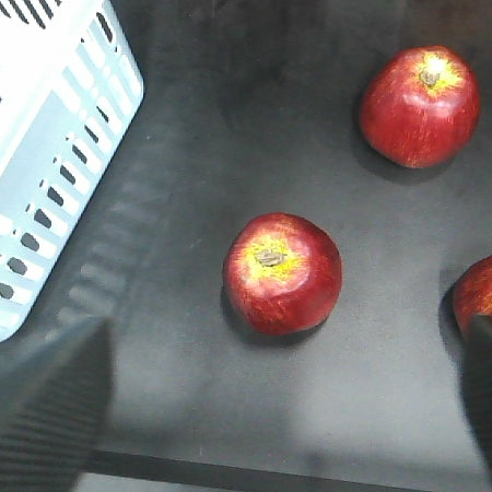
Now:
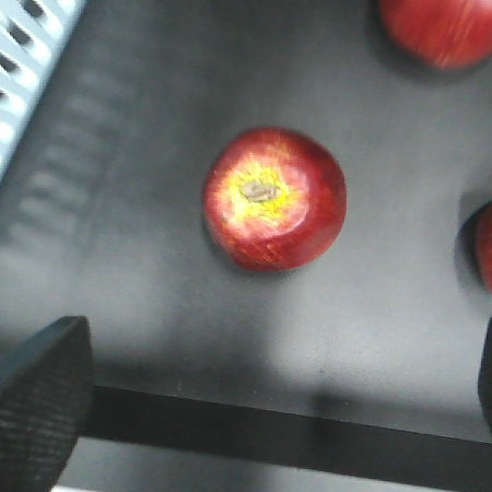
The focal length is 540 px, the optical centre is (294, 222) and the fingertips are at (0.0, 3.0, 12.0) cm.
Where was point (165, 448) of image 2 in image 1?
[198, 486]
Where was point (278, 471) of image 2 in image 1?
out of view
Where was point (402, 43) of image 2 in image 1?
[379, 149]
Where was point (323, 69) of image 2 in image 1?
[318, 173]
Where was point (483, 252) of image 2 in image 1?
[459, 311]
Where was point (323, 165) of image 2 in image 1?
[321, 239]
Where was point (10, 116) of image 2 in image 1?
[67, 216]
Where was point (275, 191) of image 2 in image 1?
[283, 257]
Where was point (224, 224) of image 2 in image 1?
[243, 285]
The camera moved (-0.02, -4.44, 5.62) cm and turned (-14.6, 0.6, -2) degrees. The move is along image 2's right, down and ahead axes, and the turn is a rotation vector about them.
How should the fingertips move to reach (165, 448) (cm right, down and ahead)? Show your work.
Same point in image 1: (198, 486)
Lens distortion: small
Without the rotation = (198, 486) rotated by (14.6, -0.6, 2) degrees = (194, 329)
Parallax in y = 329 - 448 = -119 px
Pixels from centre = 329 - 222 = 107 px
Depth = (focal length * move down - pixels from centre * move ahead) / parallax = (540 * (-4.44) - 107 * 5.62) / (-119) = (-2397.6 - 601.34) / (-119) = -2998.94 / (-119) = 25.2 cm
Right of the camera = (x - centre x) * depth / focal length = (165 - 294) * 25.2 / 540 = -6.0 cm
Down from the camera = (y - centre y) * depth / focal length = (448 - 222) * 25.2 / 540 = 10.5 cm
Offset = (right, down, depth) - fingertips = (-6.0, 10.5, 25.2) - (0.0, 3.0, 12.0) = (-6.0, 7.5, 13.2) cm
Would closing now pinch that exact spot? no
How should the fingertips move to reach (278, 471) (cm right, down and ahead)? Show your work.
Same point in image 1: out of view, so can't triangulate
Depth by eye ~ 24.6 cm
Right of the camera ~ -0.8 cm
Down from the camera ~ 11.2 cm
Offset = (right, down, depth) - fingertips = (-0.8, 11.2, 24.6) - (0.0, 3.0, 12.0) = (-0.8, 8.2, 12.6) cm
Would closing now pinch that exact spot? no
